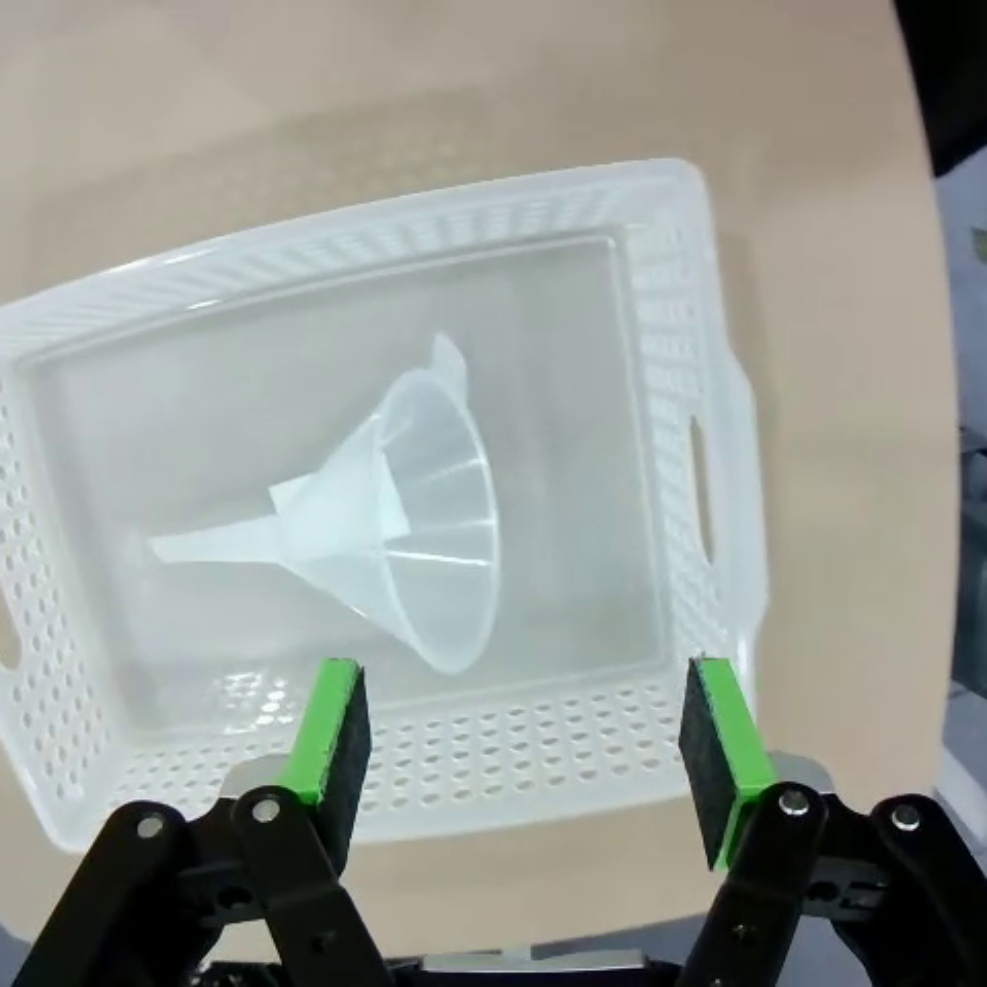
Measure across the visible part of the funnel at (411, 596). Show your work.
Actual size: about 10.5 cm
Edge pixels: (319, 468), (463, 668)
Size in the image = sqrt((463 - 319)^2 + (668 - 468)^2) = 246 px
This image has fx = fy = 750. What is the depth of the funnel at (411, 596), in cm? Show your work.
Distance = focal length * actual size / size in the image = 750 * 10.5 / 246 = 32.0 cm
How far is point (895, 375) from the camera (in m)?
0.292
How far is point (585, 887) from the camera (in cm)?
35.2
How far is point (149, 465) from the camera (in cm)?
29.0
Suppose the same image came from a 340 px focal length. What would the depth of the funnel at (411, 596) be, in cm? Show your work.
Distance = focal length * actual size / size in the image = 340 * 10.5 / 246 = 14.5 cm
